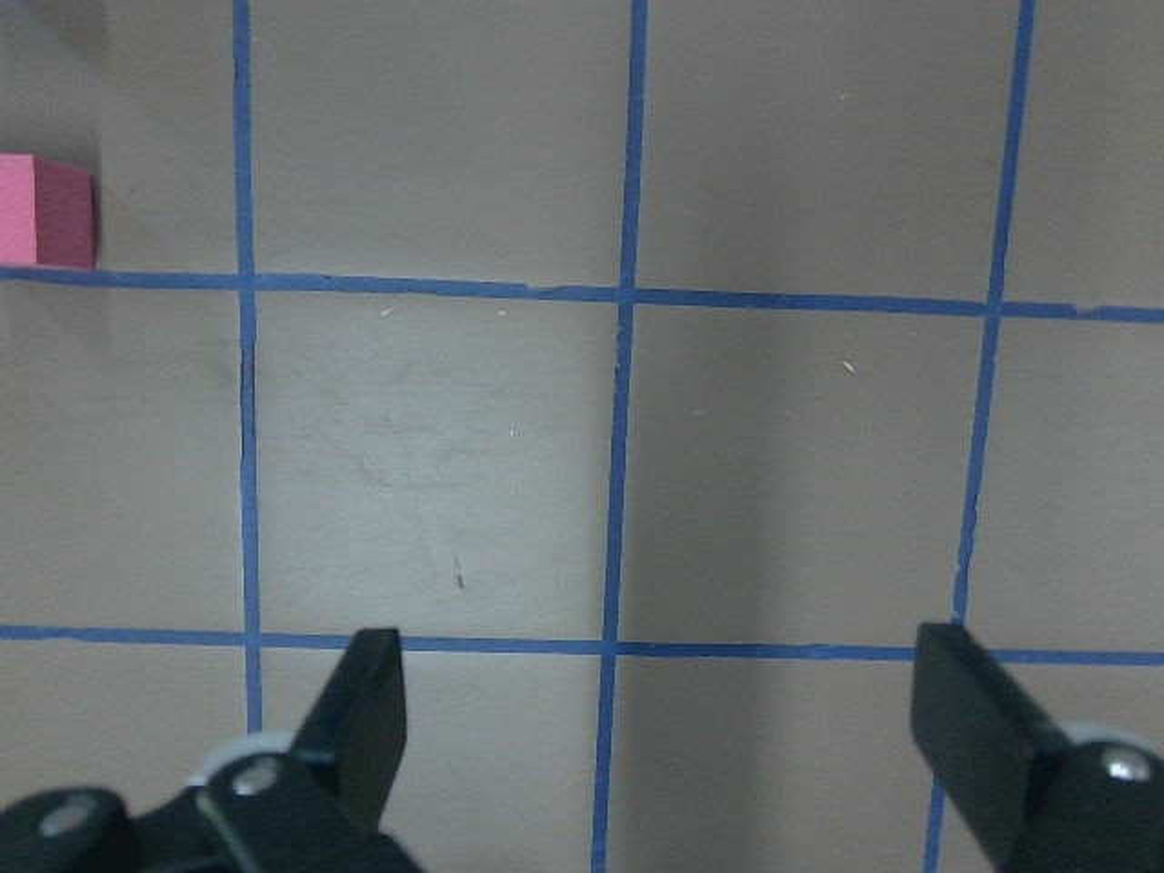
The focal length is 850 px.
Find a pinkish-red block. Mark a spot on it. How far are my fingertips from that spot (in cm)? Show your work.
Where the fingertips would meet: pixel (658, 639), depth ≈ 15.9 cm
Pinkish-red block: pixel (44, 211), depth ≈ 48.0 cm
Ahead = object depth − fingertip depth = 48.0 − 15.9 = 32.1 cm
Right of the fingertips ≈ -32.5 cm
Down from the fingertips ≈ -16.4 cm
Distance = √(ahead² + right² + down²) = √(32.1² + (-32.5)² + (-16.4)²) = 48.5 cm
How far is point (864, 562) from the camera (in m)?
0.578
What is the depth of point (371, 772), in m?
0.124
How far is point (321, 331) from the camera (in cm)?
54.3
